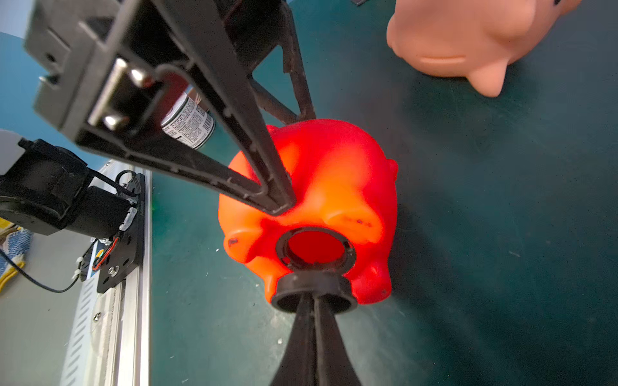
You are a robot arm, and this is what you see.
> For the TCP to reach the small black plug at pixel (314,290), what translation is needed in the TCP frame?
Right by 0.2 cm; up by 1.2 cm; back by 0.2 cm.
